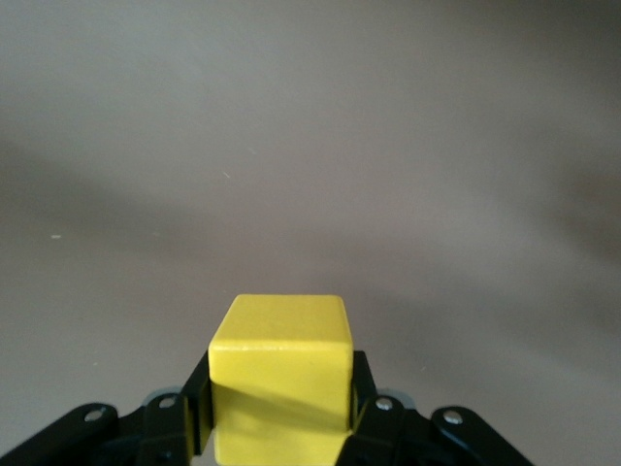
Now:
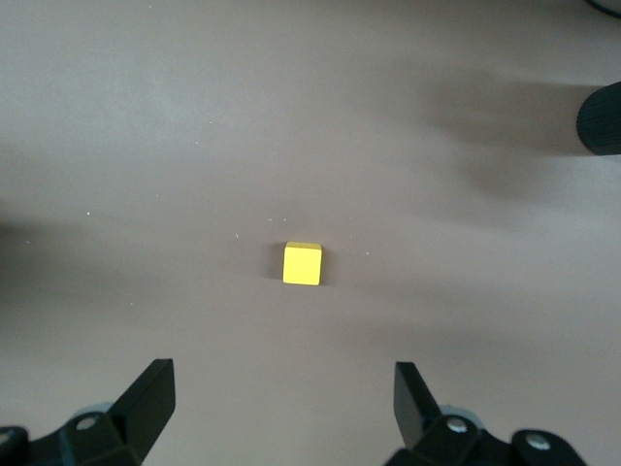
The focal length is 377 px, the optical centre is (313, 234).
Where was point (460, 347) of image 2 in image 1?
out of view
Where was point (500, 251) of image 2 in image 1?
[596, 401]
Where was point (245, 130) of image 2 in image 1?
[299, 173]
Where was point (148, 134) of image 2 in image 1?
[160, 147]
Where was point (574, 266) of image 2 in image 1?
out of view
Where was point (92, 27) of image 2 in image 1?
out of view
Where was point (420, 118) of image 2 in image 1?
[548, 211]
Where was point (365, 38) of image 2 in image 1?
[505, 81]
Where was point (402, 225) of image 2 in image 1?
[480, 343]
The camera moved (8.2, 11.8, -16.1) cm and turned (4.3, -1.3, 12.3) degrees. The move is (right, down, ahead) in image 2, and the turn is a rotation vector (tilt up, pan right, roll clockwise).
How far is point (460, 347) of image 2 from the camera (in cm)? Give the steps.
Match in image 1: out of view, so can't triangulate
Depth ≈ 57.7 cm
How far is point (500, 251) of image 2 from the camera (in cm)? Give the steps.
Match in image 1: (596, 401)
Lens distortion: small
Without the rotation = (596, 401) rotated by (-4.3, 1.3, -12.3) degrees = (653, 370)
Shift in x = 653 − 500 = 153 px
Pixels from centre = 653 − 313 = 340 px
Depth = (focal length × move right − pixels from centre × move ahead) ÷ shift = (377 × 8.2 − 340 × (-16.1)) ÷ 153 = (3091.4 − (-5474)) ÷ 153 = 8565.4 ÷ 153 = 56.0 cm
